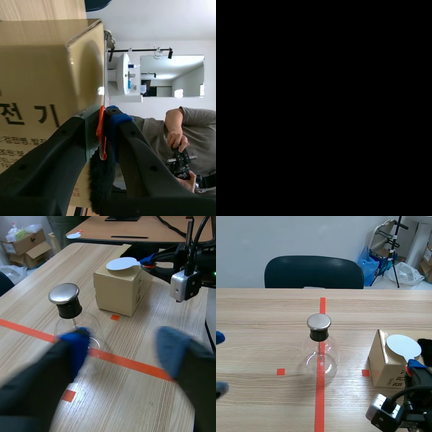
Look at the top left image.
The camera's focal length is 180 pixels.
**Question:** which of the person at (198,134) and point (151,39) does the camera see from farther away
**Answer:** Point (151,39).

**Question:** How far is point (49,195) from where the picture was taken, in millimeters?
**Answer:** Roughly 67 millimeters.

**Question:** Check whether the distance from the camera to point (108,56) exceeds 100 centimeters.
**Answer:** Yes.

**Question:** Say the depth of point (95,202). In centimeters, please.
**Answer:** Roughly 17.2 centimeters.

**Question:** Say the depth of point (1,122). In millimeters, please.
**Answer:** Roughly 141 millimeters.

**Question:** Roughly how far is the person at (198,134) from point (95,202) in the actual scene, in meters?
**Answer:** Roughly 0.902 meters.

